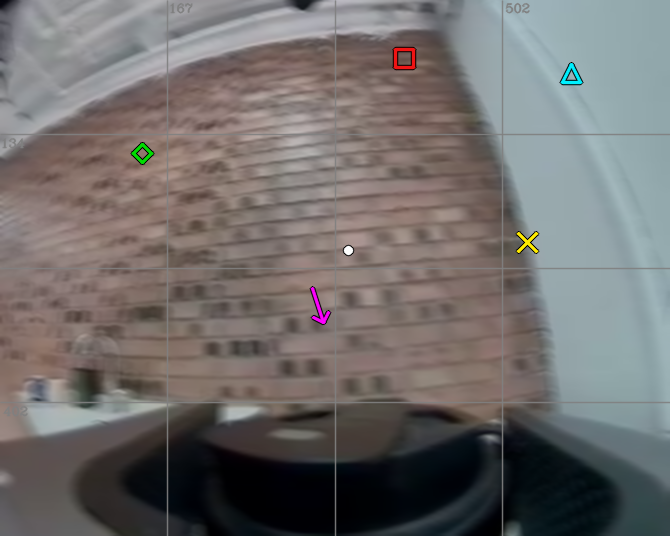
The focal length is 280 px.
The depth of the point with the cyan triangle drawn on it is 43.7cm.
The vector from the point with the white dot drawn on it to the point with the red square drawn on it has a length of 95.9cm.
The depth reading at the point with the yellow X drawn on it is 76.2cm.
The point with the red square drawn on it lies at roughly 107.9cm from the camera.
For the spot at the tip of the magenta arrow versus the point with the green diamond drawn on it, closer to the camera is the spot at the tip of the magenta arrow.
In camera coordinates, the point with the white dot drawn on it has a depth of 83.5cm.
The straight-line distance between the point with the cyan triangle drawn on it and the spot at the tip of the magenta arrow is 88.9cm.
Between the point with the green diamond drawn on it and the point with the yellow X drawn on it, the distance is 155.7cm.
